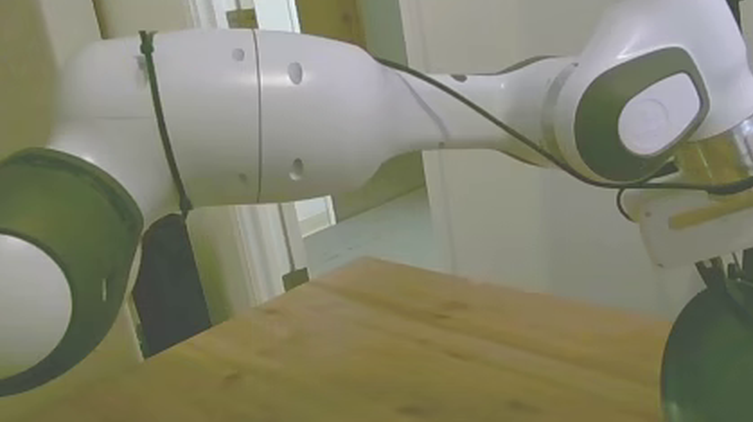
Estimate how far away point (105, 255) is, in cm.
34.8
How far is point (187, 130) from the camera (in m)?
0.390
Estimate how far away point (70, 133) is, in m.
0.379
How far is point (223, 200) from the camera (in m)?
0.428
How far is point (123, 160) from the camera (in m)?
0.383
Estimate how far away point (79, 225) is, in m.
0.341
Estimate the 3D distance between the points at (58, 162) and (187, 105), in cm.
6.9
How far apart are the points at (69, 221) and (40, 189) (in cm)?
2.1
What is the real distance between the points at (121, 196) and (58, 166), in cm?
3.2
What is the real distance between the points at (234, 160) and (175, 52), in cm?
6.8
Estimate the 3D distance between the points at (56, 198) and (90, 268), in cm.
3.7
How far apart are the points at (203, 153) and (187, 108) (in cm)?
2.6
